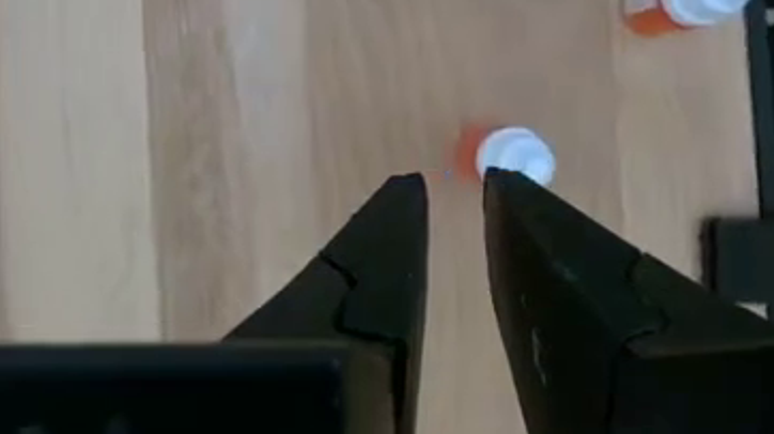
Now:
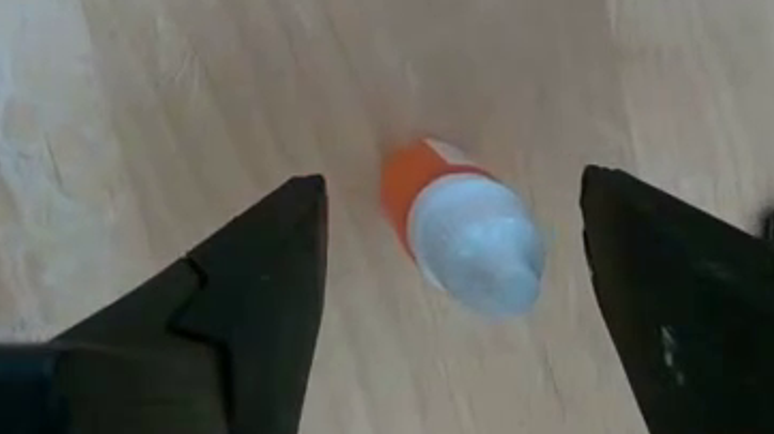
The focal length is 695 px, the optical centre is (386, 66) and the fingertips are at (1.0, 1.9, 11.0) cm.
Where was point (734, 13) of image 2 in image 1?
[694, 82]
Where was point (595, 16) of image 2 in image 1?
[606, 70]
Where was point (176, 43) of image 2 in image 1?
[357, 55]
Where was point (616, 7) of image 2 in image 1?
[620, 67]
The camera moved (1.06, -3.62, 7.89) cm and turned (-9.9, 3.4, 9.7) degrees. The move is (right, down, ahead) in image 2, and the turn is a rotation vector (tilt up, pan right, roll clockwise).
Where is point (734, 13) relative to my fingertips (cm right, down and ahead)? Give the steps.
Same point in image 1: (694, 82)
Lens distortion: small
Without the rotation = (694, 82) rotated by (9.9, -3.4, -9.7) degrees = (639, -86)
Disparity in y = -86 − 13 = -99 px
Pixels from centre = -86 − 66 = -152 px
Depth = (focal length × move down − pixels from centre × move ahead) ÷ disparity = (695 × (-3.62) − (-152) × 7.89) ÷ (-99) = (-2515.9 − (-1199.28)) ÷ (-99) = -1316.62 ÷ (-99) = 13.3 cm
Right of the camera = (x − centre x) × depth ÷ focal length = (734 − 386) × 13.3 ÷ 695 = 6.7 cm
Down from the camera = (y − centre y) × depth ÷ focal length = (13 − 66) × 13.3 ÷ 695 = -1.0 cm
Offset = (right, down, depth) − fingertips = (6.7, -1.0, 13.3) − (1.0, 1.9, 11.0) = (5.7, -2.9, 2.3) cm
Would closing now pinch that exact spot? no
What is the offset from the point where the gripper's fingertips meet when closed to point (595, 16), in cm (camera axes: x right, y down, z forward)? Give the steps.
Same point in image 1: (606, 70)
Lens distortion: small
Without the rotation = (606, 70) rotated by (9.9, -3.4, -9.7) degrees = (552, -84)
Disparity in y = -84 − 16 = -100 px
Pixels from centre = -84 − 66 = -150 px
Depth = (focal length × move down − pixels from centre × move ahead) ÷ disparity = (695 × (-3.62) − (-150) × 7.89) ÷ (-100) = (-2515.9 − (-1183.5)) ÷ (-100) = -1332.4 ÷ (-100) = 13.3 cm
Right of the camera = (x − centre x) × depth ÷ focal length = (595 − 386) × 13.3 ÷ 695 = 4.0 cm
Down from the camera = (y − centre y) × depth ÷ focal length = (16 − 66) × 13.3 ÷ 695 = -1.0 cm
Offset = (right, down, depth) − fingertips = (4.0, -1.0, 13.3) − (1.0, 1.9, 11.0) = (3.0, -2.9, 2.3) cm
Would closing now pinch that exact spot? no
